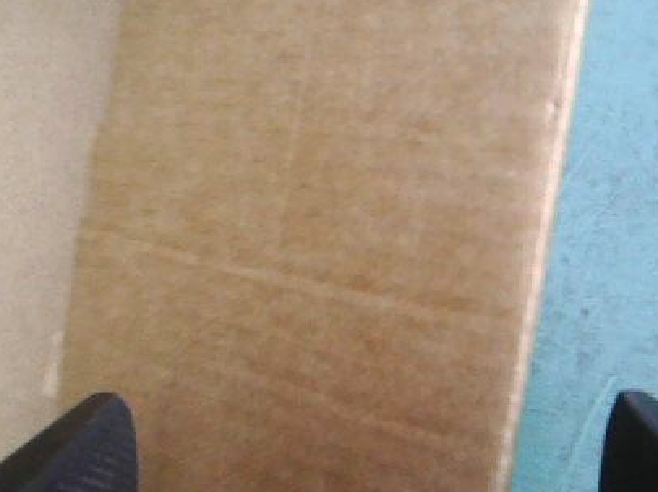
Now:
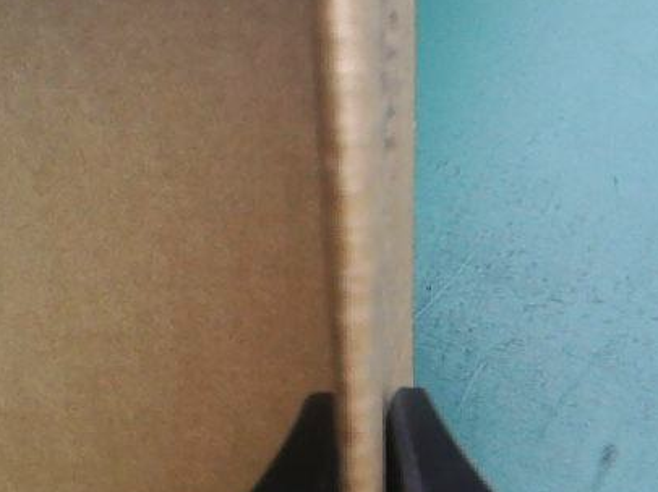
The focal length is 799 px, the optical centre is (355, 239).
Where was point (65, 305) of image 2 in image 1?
out of view
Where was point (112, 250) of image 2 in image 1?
out of view
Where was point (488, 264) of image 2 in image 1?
[617, 175]
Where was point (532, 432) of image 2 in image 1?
out of view
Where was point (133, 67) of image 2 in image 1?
out of view
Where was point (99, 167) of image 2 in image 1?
out of view
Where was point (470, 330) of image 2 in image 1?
[586, 314]
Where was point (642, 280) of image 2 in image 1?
out of view
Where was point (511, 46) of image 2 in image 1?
out of view
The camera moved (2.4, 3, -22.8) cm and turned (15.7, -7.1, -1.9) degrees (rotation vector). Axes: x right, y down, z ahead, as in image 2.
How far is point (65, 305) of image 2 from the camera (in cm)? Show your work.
Same point in image 1: out of view, so can't triangulate
Depth ≈ 18.7 cm
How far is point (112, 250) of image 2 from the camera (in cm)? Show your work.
Same point in image 1: out of view, so can't triangulate
Depth ≈ 18.3 cm
